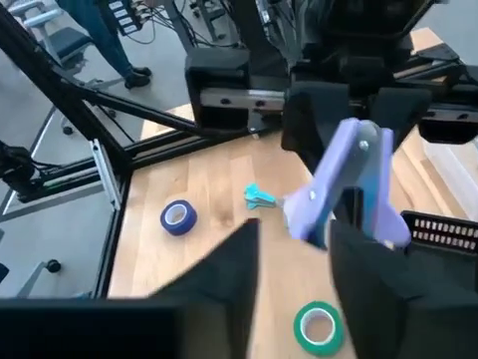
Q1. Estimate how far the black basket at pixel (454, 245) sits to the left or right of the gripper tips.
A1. About 239 mm right, I think.

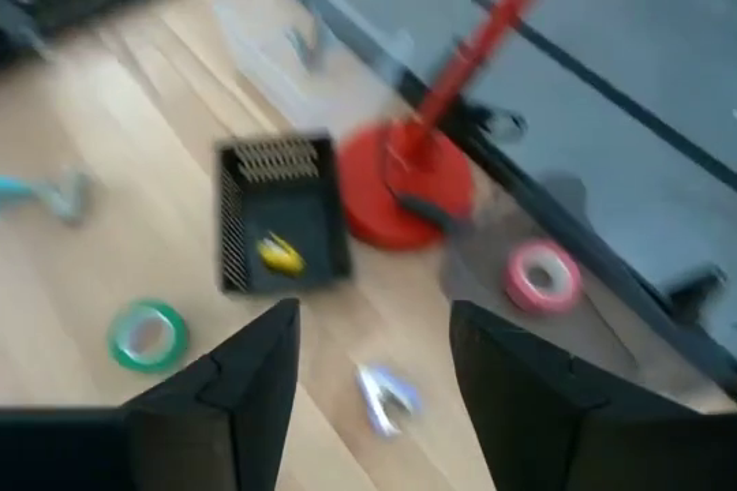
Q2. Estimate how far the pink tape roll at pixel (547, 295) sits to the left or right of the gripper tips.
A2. About 175 mm right, I think.

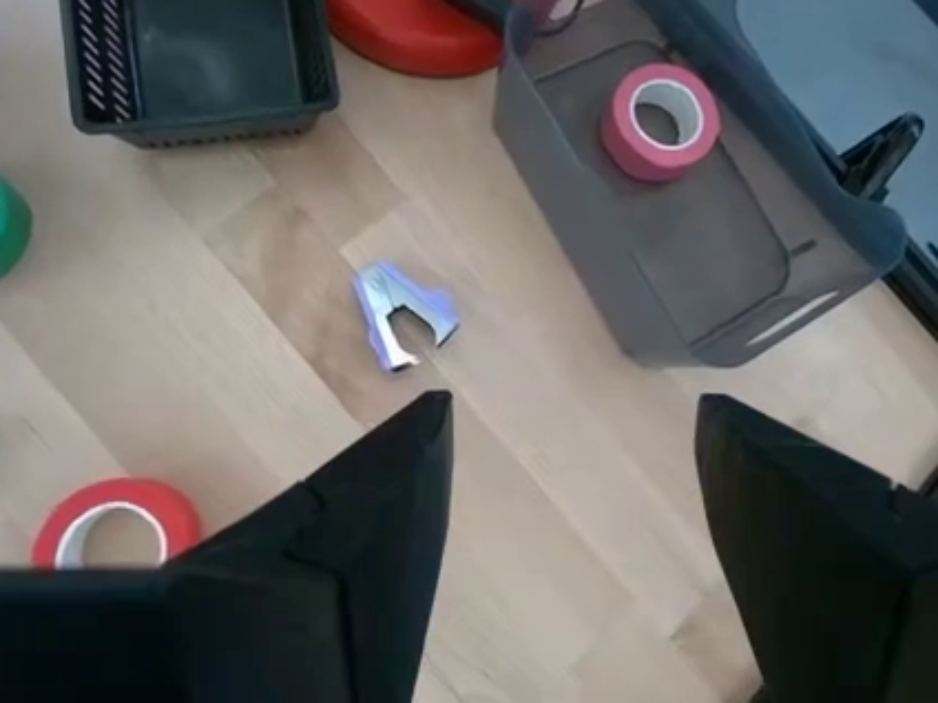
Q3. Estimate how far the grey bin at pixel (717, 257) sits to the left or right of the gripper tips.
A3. About 106 mm right, I think.

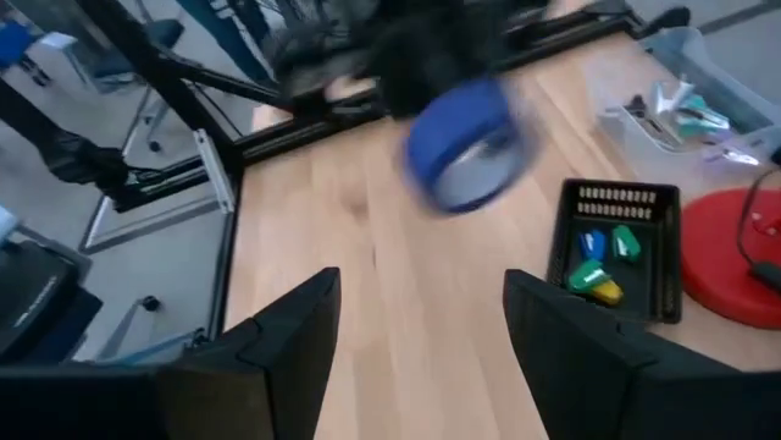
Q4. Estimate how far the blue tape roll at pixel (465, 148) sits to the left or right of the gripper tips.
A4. About 22 mm right, I think.

